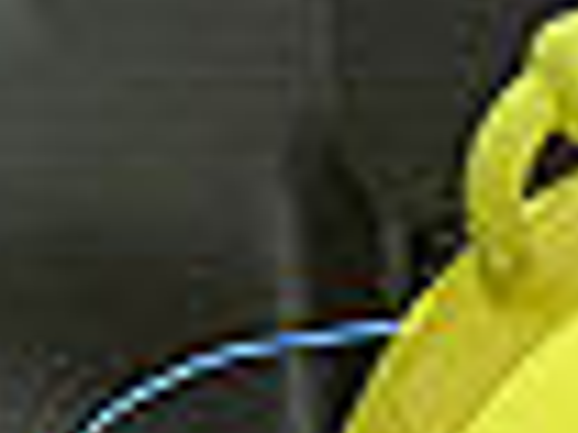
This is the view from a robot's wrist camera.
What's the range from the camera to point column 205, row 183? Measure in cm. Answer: 44.0 cm
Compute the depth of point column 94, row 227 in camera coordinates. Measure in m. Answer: 0.425 m
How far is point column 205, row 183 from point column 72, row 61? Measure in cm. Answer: 7.9 cm
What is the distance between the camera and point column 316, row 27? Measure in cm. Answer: 46.3 cm
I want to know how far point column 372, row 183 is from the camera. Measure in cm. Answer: 46.2 cm
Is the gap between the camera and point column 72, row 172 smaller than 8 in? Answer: No
